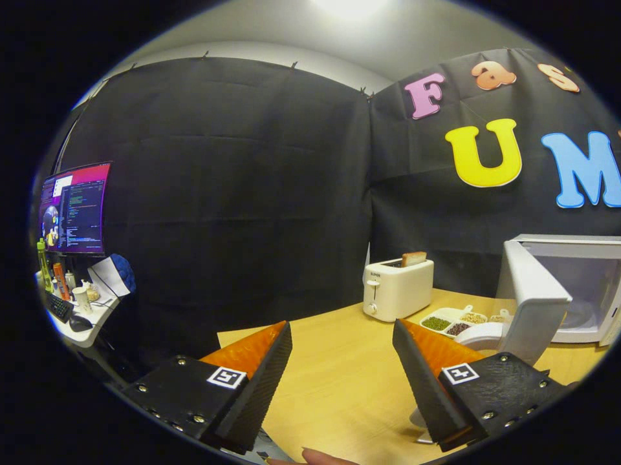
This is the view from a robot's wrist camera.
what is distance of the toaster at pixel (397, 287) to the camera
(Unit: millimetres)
448 mm.
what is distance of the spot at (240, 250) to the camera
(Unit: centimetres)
70.7 cm.
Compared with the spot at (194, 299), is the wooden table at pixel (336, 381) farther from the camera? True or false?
False.
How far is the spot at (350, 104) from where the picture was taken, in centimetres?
91.2 cm.
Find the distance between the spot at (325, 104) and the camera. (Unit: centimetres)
84.3 cm.
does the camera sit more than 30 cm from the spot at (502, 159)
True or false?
True.
